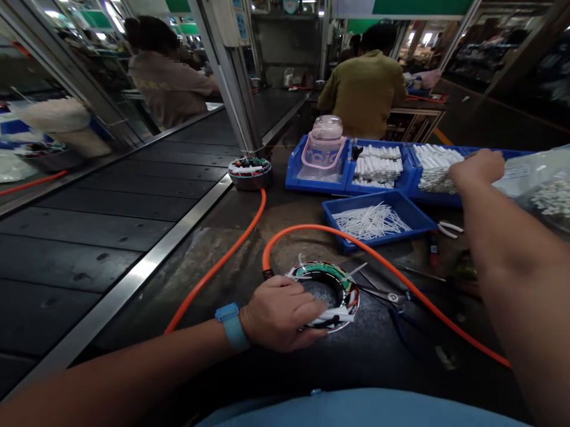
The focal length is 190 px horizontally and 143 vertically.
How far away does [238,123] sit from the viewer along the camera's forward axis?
0.491 metres

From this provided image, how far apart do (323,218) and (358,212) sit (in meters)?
0.086

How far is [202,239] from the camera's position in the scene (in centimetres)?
43.8

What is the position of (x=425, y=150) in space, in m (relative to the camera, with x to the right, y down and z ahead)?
(0.388, -0.231, 0.463)

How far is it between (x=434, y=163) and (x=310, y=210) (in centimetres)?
33.0

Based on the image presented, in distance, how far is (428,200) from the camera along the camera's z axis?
420 millimetres

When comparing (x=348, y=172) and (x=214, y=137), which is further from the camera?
(x=214, y=137)

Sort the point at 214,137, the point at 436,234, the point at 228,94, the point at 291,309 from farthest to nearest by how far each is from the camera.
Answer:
the point at 214,137
the point at 228,94
the point at 436,234
the point at 291,309

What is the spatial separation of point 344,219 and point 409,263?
177 millimetres

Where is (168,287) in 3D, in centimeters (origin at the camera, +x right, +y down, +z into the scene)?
(-20.2, 17.4, 36.1)

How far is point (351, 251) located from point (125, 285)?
0.427 m

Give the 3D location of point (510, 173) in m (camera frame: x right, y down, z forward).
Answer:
(0.598, -0.140, 0.415)

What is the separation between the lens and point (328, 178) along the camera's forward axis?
0.512 meters

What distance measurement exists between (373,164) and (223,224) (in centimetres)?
43.2

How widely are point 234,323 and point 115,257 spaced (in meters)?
0.342

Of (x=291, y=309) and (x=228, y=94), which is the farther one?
(x=228, y=94)

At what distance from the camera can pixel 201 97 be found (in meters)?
1.247

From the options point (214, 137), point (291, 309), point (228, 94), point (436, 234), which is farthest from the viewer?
point (214, 137)

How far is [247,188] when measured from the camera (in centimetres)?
55.3

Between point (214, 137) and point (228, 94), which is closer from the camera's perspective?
point (228, 94)

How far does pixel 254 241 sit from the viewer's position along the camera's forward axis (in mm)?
421

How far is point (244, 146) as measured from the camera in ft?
1.797

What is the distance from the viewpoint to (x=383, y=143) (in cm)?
53.0
